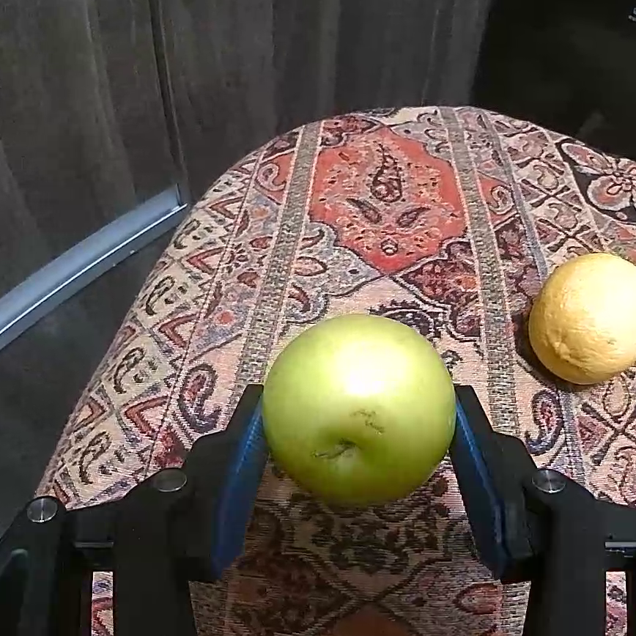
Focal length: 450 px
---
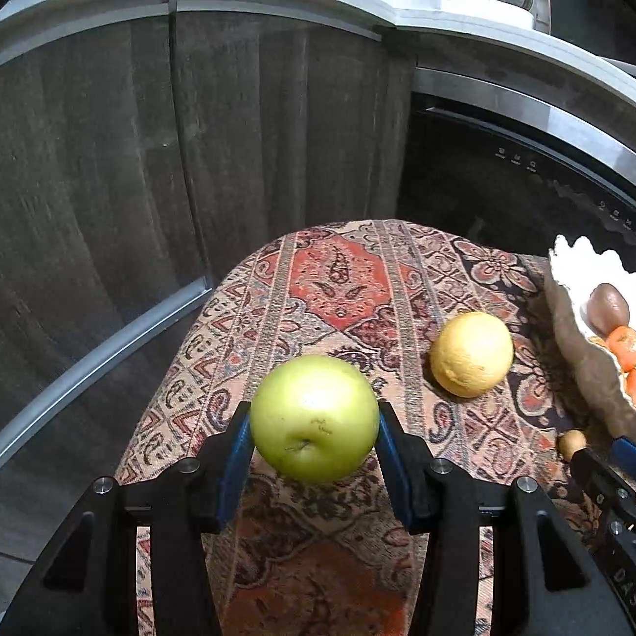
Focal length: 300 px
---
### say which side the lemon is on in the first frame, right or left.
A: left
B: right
B

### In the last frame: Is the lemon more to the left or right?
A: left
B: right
B

